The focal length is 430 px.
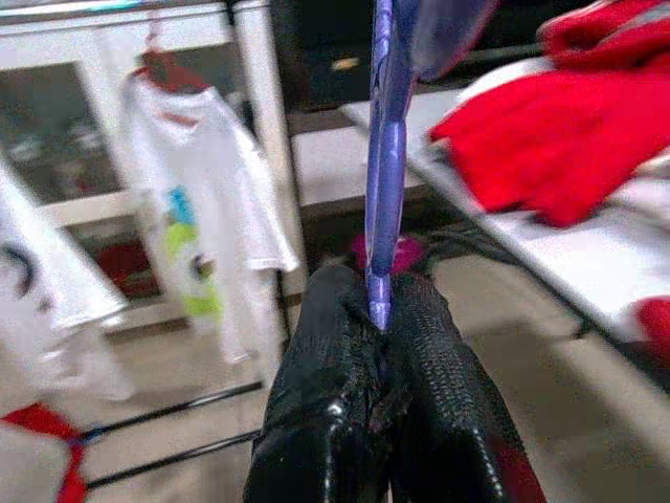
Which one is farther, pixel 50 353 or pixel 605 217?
pixel 50 353

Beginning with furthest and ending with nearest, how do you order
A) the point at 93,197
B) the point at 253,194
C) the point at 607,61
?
the point at 93,197, the point at 253,194, the point at 607,61

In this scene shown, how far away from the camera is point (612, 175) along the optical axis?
297 millimetres

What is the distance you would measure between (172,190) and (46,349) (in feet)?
1.100

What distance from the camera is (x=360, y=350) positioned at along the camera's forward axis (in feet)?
0.213

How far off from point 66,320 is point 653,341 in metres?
0.693

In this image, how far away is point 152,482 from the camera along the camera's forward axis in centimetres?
83.6

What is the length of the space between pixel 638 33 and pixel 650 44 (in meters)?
0.020

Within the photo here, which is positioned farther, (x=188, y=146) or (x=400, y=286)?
(x=188, y=146)

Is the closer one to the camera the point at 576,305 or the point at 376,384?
the point at 376,384

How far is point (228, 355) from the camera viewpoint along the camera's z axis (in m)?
0.787

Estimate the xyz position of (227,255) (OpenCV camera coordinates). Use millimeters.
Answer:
(-174, 15, 683)

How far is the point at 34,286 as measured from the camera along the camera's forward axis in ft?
2.124

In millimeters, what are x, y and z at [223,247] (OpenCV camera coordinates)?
(-182, 3, 690)

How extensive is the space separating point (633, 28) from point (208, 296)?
0.763 meters

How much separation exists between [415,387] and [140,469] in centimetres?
99.3

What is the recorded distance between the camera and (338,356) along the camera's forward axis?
62 mm

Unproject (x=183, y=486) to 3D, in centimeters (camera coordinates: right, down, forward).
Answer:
(-29.6, 46.8, 82.2)

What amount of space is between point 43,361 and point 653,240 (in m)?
0.843

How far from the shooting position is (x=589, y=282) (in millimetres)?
251

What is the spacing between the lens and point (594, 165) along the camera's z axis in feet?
0.997

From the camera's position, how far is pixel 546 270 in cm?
26.7

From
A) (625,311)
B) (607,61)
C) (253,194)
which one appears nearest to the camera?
(625,311)
